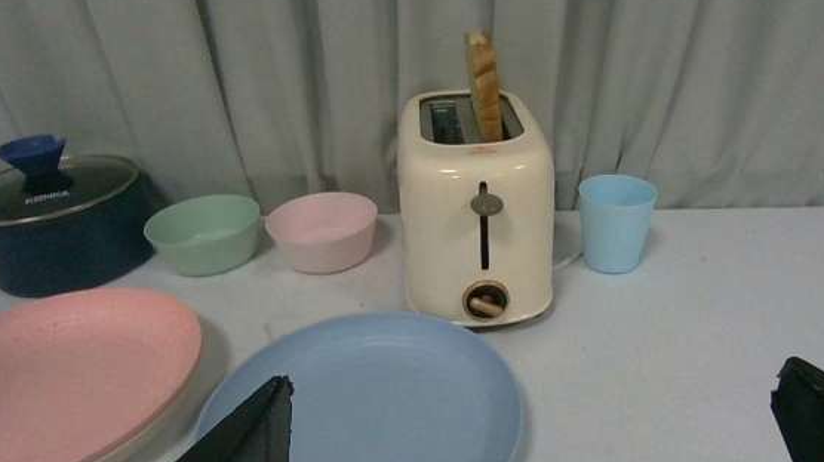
- Using the camera on the wrist, should the hand be nudged up or down to point right at the blue plate at pixel (365, 431)?
A) up
B) down
- B
- distance left right from fingers to the blue plate at pixel (365, 431)?
A) left: 0.079 metres
B) right: 0.079 metres
- A
- How much more forward travel do the fingers need to be level with the blue plate at pixel (365, 431)?
A) 0.227 metres
B) 0.130 metres
- A
